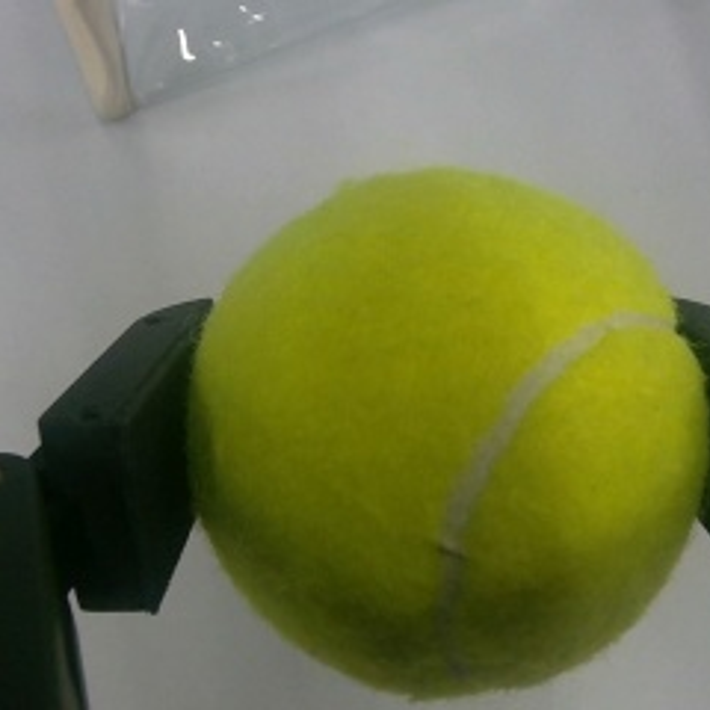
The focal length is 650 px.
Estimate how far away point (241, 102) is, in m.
0.209
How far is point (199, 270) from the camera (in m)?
0.206
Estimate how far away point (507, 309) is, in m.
0.067
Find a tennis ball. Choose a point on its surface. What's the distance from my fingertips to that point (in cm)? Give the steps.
Where the fingertips would meet: at (437, 392), depth ≈ 11.2 cm
Tennis ball: at (451, 436), depth ≈ 6.4 cm
Forward = object depth - fingertip depth = 6.4 - 11.2 = -4.8 cm
Right of the fingertips ≈ -0.2 cm
Down from the fingertips ≈ 0.2 cm
Distance = sqrt(forward^2 + right^2 + down^2) = sqrt((-4.8)^2 + (-0.2)^2 + 0.2^2) = 4.8 cm
